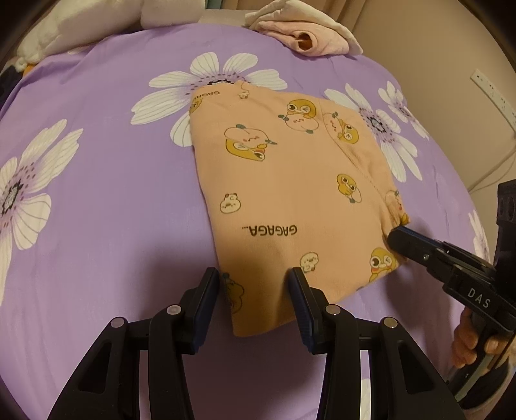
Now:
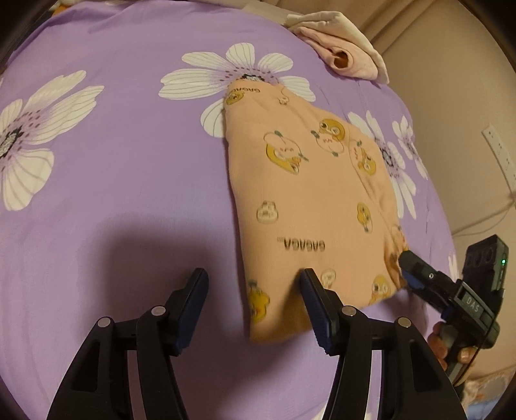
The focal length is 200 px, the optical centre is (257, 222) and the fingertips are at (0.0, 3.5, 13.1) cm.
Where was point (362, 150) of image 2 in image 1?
[339, 120]
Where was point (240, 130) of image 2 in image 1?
[201, 133]
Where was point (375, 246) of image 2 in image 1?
[367, 216]
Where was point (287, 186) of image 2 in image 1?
[251, 174]
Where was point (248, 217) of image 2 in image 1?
[214, 212]
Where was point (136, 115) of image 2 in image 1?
[114, 146]
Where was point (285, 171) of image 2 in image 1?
[249, 160]
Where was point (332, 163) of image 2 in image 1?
[306, 141]
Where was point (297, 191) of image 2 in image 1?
[262, 176]
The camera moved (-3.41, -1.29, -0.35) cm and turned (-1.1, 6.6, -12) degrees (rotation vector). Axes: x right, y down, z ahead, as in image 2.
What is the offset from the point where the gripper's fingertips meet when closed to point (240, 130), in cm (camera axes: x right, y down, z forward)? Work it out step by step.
In image 1: (201, 133)
Lens distortion: large, but it mostly cancels out here
Without the rotation = (201, 133) rotated by (1.1, -6.6, 12) degrees = (196, 113)
Shift in x = 196 - 240 = -44 px
Pixels from centre = 196 - 257 = -61 px
Depth = (focal length * move right - pixels from centre * move ahead) / shift = (200 * (-3.41) - (-61) * (-0.35)) / (-44) = (-682 - 21.35) / (-44) = -703.35 / (-44) = 16.0 cm
Right of the camera ≈ -1.4 cm
Down from the camera ≈ -8.0 cm
Offset = (right, down, depth) - fingertips = (-1.4, -8.0, 16.0) - (0.0, 3.5, 13.1) = (-1.4, -11.5, 2.9) cm
If I closed now, would that point be between the fingertips? no
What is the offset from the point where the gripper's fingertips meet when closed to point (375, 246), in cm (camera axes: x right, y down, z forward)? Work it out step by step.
In image 1: (367, 216)
Lens distortion: too large to triangulate
Depth ≈ 16.1 cm
Right of the camera ≈ 11.0 cm
Down from the camera ≈ 2.2 cm
Offset = (right, down, depth) - fingertips = (11.0, 2.2, 16.1) - (0.0, 3.5, 13.1) = (11.0, -1.3, 3.0) cm
If I closed now, would that point be between the fingertips? no
